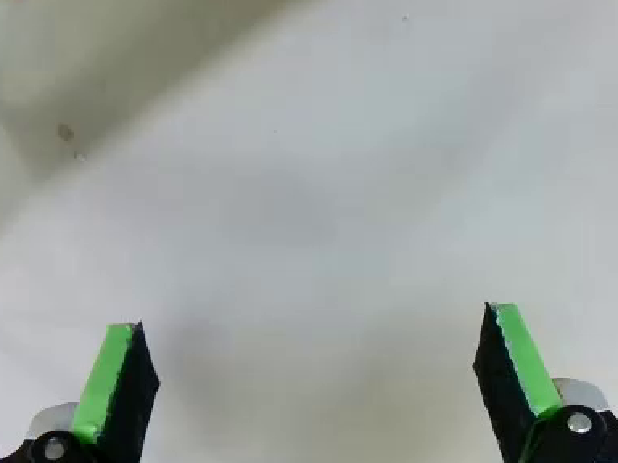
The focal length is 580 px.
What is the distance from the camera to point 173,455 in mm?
247

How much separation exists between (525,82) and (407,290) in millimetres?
99

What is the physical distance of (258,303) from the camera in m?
0.242

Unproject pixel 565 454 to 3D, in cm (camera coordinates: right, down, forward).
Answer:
(4.3, 3.8, 8.7)

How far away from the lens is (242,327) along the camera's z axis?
0.796 ft

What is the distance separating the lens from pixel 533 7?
226 millimetres

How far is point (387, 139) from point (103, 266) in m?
0.135

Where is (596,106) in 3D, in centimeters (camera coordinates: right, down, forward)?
(12.2, -5.1, 22.4)

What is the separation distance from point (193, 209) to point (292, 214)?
4.2 centimetres

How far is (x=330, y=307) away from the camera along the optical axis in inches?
9.38

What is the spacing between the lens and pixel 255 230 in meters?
0.241

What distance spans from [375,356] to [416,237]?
0.169 ft

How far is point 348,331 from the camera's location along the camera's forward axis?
23.8 centimetres

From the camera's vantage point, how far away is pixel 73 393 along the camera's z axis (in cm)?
25.3

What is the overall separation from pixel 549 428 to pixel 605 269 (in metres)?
0.155

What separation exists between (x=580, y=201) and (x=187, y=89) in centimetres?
17.4

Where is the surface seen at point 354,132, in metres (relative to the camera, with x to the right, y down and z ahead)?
(0.019, -0.040, 0.236)

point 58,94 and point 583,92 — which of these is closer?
point 583,92

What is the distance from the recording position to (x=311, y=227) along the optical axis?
239 millimetres

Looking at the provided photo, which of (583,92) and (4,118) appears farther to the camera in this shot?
(4,118)
